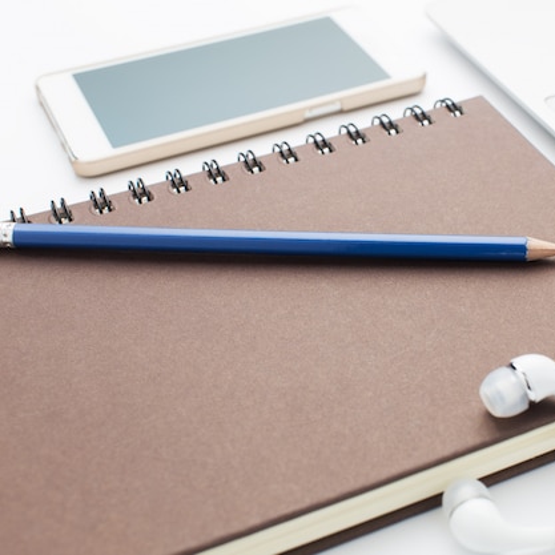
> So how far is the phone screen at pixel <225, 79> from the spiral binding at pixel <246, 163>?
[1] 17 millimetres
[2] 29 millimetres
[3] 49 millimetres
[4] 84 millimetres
[3] 49 millimetres
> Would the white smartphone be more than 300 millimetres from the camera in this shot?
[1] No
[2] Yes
[2] Yes
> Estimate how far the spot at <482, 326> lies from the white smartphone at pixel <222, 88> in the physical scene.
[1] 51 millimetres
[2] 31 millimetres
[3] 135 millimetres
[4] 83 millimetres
[3] 135 millimetres
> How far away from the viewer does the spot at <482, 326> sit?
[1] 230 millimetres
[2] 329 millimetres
[2] 329 millimetres
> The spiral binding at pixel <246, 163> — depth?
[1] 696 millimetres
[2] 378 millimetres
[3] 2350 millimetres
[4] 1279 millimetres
[2] 378 millimetres
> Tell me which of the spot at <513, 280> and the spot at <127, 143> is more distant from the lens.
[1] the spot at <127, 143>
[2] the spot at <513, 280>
[1] the spot at <127, 143>
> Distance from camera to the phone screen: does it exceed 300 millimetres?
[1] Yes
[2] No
[1] Yes
